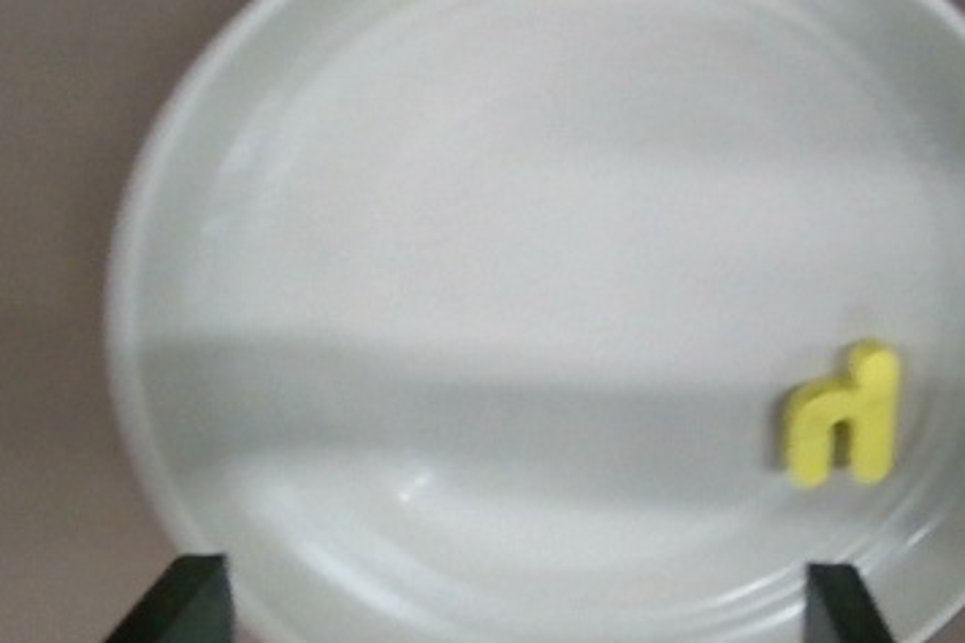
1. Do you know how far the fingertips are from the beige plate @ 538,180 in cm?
approx. 8.9 centimetres
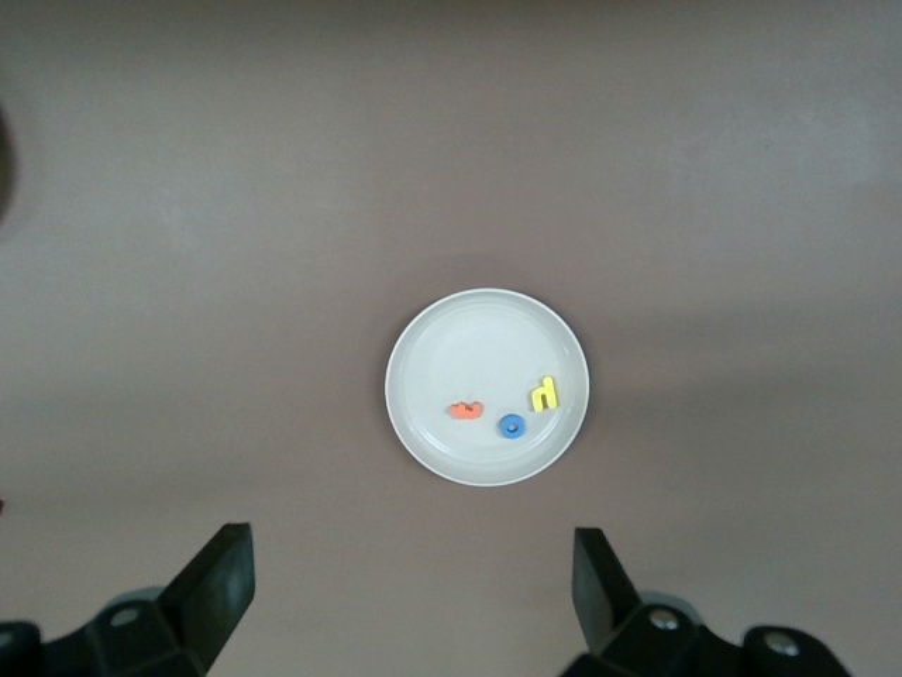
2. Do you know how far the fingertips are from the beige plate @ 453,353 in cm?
approx. 38.3 centimetres
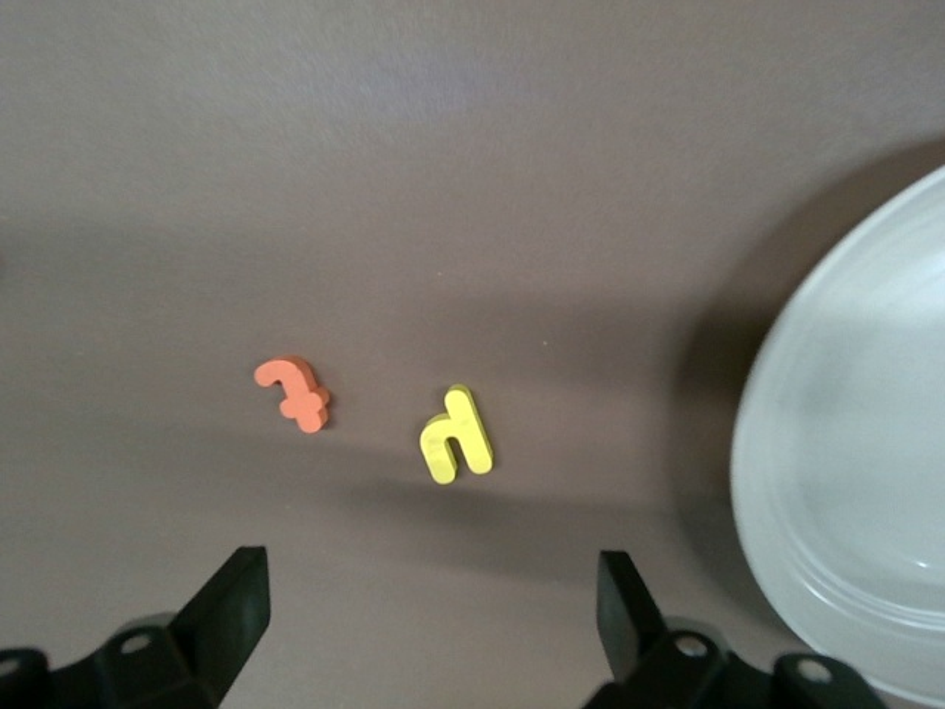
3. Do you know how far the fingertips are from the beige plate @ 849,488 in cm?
approx. 15.0 centimetres
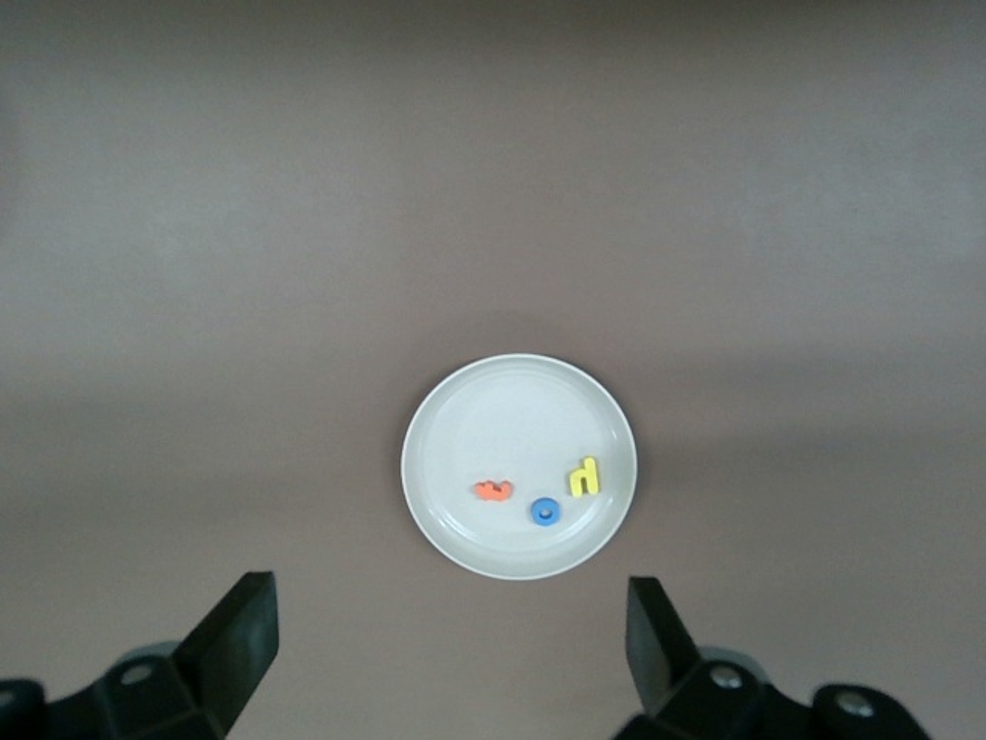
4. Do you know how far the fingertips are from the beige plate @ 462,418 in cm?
approx. 35.2 centimetres
